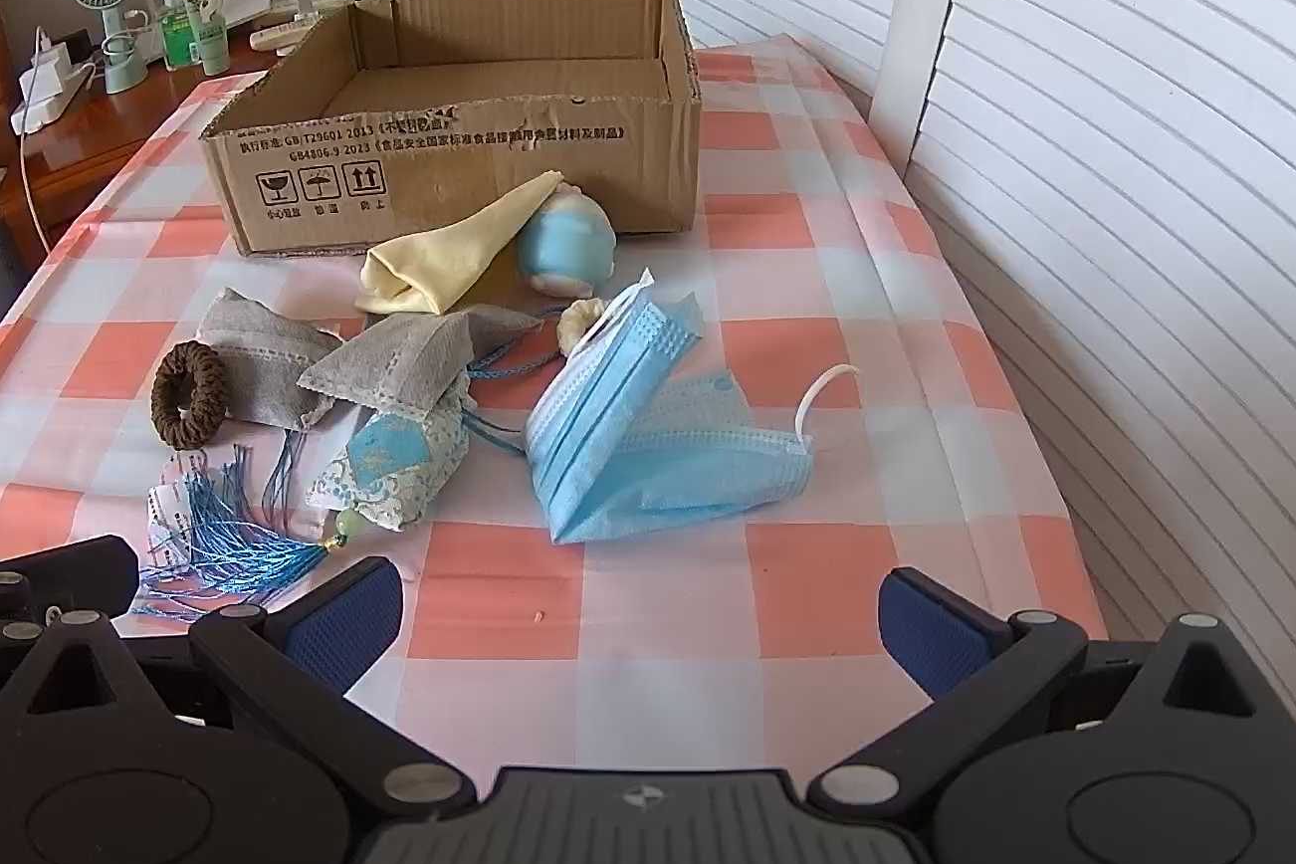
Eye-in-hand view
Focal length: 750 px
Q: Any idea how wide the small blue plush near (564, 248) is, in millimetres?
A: approx. 44 mm
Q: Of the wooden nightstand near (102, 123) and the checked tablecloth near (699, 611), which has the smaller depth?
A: the checked tablecloth
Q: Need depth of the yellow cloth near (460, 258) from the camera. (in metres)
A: approx. 0.302 m
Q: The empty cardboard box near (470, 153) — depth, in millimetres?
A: approx. 335 mm
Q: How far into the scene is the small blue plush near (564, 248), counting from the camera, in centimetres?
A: approx. 32.3 cm
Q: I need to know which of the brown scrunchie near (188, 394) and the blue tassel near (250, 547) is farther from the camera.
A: the brown scrunchie
